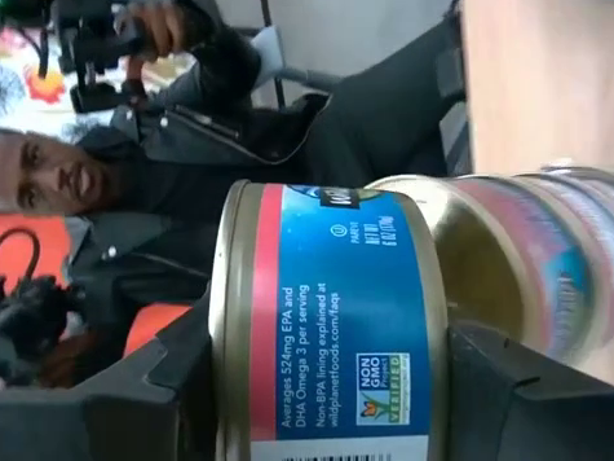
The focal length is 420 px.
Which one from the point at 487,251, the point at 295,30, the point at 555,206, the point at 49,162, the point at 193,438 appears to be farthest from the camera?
the point at 295,30

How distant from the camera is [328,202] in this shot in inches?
3.81

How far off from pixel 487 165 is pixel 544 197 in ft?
0.484

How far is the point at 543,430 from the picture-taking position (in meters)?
0.056

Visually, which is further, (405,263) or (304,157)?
(304,157)

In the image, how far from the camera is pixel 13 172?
1.851 feet

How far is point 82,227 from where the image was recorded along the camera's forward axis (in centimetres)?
64.3

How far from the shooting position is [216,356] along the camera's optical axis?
0.076 m

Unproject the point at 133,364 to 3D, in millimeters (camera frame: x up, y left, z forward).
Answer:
(-21, 27, 64)

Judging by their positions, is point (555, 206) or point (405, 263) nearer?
point (405, 263)

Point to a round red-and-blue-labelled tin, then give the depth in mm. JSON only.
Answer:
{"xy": [330, 383], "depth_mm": 75}

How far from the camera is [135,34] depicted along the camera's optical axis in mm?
465

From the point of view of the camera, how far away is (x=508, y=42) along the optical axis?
0.883ft

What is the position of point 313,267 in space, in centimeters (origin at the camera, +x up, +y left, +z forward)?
(-0.7, -0.1, 8.3)

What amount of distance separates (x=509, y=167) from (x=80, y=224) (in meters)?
0.615

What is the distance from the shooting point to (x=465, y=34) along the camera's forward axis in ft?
0.953

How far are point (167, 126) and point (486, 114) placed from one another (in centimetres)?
50.7
